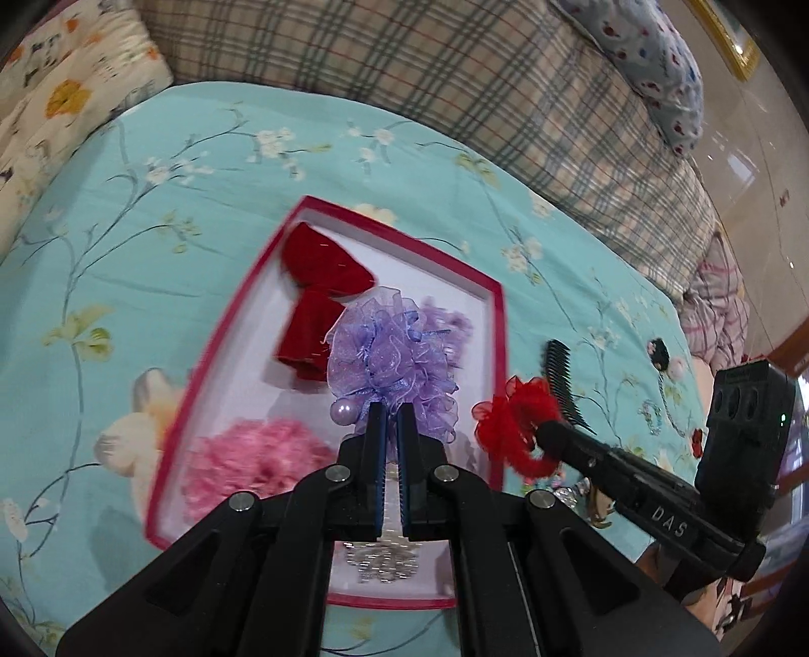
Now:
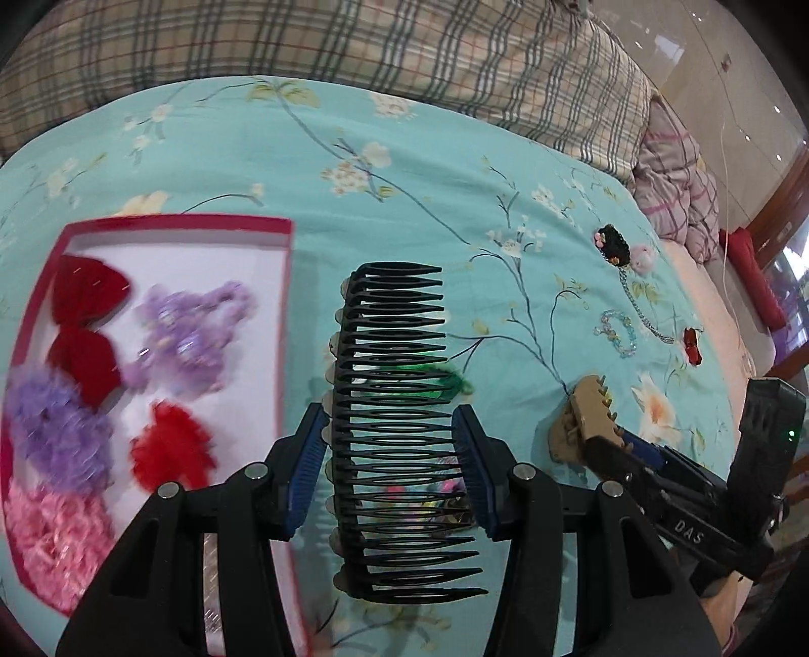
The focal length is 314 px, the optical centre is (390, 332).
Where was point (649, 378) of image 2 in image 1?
[665, 454]
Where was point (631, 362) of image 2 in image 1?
[656, 439]
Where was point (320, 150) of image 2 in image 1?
[502, 231]
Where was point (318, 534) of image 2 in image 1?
hidden
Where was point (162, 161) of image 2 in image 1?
[390, 184]
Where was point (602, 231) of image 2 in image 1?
[654, 342]
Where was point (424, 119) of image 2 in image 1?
[559, 224]
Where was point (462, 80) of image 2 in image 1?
[588, 197]
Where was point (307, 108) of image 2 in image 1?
[494, 191]
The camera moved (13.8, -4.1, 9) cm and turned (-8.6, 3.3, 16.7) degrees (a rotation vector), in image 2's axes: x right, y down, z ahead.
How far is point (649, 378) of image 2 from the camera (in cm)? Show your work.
Same point in image 1: (665, 454)
Lens distortion: too large to triangulate
Depth by eye ≈ 26.6 cm
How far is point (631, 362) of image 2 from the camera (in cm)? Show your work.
Same point in image 1: (656, 439)
Lens distortion: too large to triangulate
Depth by eye ≈ 26.8 cm
